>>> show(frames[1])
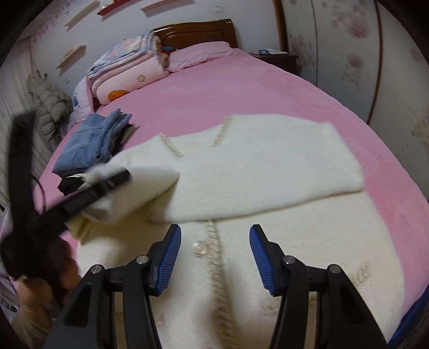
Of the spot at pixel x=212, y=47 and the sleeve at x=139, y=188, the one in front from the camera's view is the sleeve at x=139, y=188.
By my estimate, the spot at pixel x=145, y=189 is 21.2 cm from the camera.
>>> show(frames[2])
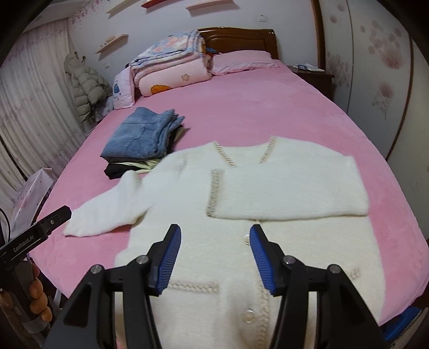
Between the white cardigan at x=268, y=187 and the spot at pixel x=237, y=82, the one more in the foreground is the white cardigan at x=268, y=187.
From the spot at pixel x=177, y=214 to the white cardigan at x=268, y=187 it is 19.8 cm.
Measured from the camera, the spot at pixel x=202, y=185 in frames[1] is 25.4 cm away.
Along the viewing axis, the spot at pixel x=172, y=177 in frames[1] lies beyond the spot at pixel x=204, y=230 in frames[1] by 5.8 cm.
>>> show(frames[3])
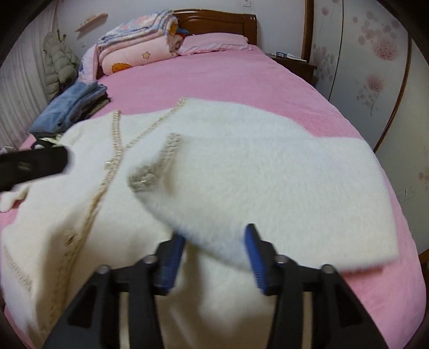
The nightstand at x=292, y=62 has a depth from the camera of 98.5 cm.
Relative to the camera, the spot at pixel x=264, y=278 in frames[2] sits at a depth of 7.5 cm.
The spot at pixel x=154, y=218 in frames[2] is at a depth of 33.5 cm.
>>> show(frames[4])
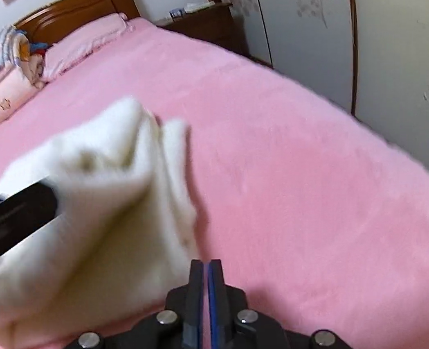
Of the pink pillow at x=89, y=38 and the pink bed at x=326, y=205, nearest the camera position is the pink bed.
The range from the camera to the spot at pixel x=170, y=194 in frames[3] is 13.9 cm.
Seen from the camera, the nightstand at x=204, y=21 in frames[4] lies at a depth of 134.4 cm.
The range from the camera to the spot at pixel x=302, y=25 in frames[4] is 98.1 cm.
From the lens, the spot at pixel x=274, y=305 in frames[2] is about 17.8 cm away.
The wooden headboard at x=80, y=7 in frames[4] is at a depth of 120.1 cm.
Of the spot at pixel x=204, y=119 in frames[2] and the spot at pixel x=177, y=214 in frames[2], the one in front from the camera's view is the spot at pixel x=177, y=214 in frames[2].
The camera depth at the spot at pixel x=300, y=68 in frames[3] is 103.0 cm.
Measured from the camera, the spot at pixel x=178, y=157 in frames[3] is 17.0 cm away.
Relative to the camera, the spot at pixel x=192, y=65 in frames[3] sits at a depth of 61.6 cm.
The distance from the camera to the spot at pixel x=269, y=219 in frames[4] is 17.7 cm.
